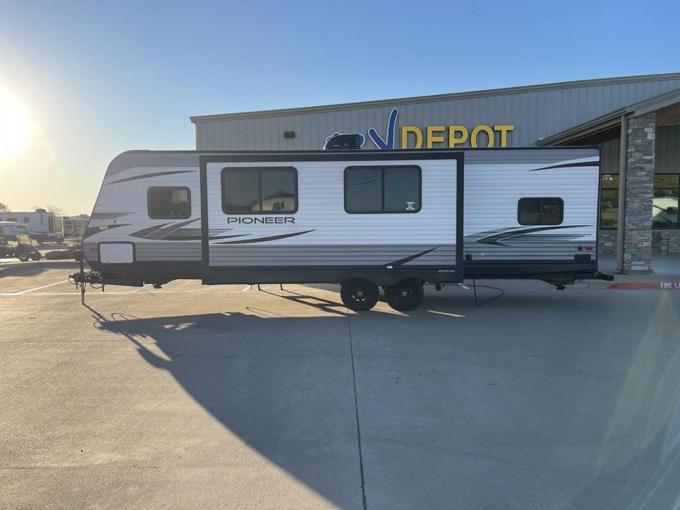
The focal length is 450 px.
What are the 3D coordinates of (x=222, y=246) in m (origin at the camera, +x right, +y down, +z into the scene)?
(-2.31, -0.17, 8.74)

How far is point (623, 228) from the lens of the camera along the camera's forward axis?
12.9m

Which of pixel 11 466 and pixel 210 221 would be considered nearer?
pixel 11 466

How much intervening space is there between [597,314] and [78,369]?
9.03m

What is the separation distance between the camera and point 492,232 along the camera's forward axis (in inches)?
362

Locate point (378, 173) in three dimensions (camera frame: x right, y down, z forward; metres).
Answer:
(0.74, -1.58, 8.59)

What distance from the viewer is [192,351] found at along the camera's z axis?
261 inches

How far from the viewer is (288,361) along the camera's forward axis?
6078mm

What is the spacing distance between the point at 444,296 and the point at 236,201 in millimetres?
5422

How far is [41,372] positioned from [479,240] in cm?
777

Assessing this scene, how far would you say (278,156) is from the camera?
8.58 m

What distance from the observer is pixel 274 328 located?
25.8 feet

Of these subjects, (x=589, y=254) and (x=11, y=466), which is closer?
(x=11, y=466)

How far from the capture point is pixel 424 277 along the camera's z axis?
8.79 metres

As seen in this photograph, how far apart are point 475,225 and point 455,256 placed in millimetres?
955

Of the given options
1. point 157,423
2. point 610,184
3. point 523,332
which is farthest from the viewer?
point 610,184

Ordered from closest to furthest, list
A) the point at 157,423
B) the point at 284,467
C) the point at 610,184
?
the point at 284,467 < the point at 157,423 < the point at 610,184

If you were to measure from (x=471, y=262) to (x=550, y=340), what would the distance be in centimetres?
257

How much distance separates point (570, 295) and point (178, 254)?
914cm

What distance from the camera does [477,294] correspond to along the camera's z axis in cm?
1118

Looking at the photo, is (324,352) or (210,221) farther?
(210,221)

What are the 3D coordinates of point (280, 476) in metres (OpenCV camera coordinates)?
(-0.45, 1.69, 3.40)

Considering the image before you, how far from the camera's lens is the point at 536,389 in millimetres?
5031
